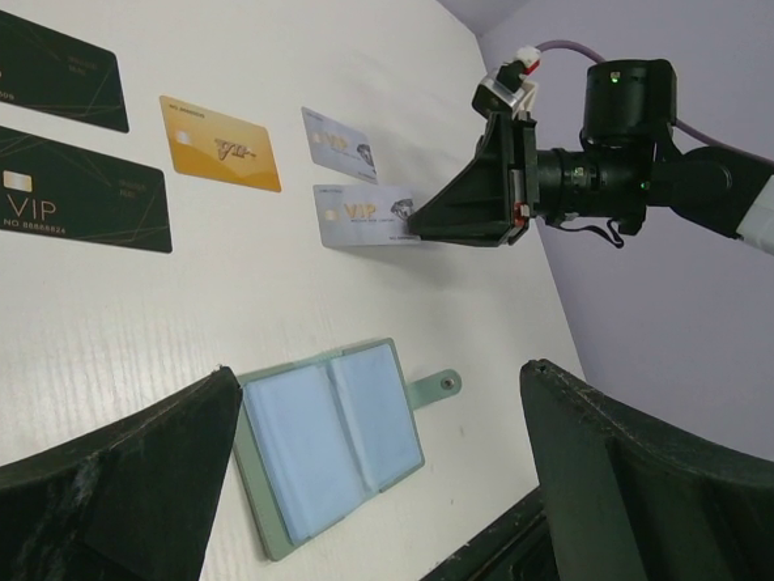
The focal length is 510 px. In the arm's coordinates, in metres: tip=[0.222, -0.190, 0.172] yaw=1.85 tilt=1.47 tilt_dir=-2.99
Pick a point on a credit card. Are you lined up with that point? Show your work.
Credit card: pixel (37, 68)
Where the gripper would land if lowered straight down: (124, 459)
Gap right in the picture ≈ -0.098 m
Gap up in the picture ≈ 0.180 m
Picture right, in the arm's axes = (cos(yaw), sin(yaw)) = (cos(1.85), sin(1.85)) = (-0.276, 0.961)
Picture up, in the arm's axes = (-sin(yaw), cos(yaw)) = (-0.961, -0.276)
Move = gap right * picture right + gap up * picture up = -0.098 * (-0.276, 0.961) + 0.180 * (-0.961, -0.276) = (-0.146, -0.144) m
Target = tip + move = (0.222, -0.190) + (-0.146, -0.144) = (0.076, -0.334) m
Distance to move = sqrt((-0.146)^2 + (-0.144)^2) = 0.205 m
Lined up (within 0.02 m)? 0.205 >= 0.02, so no
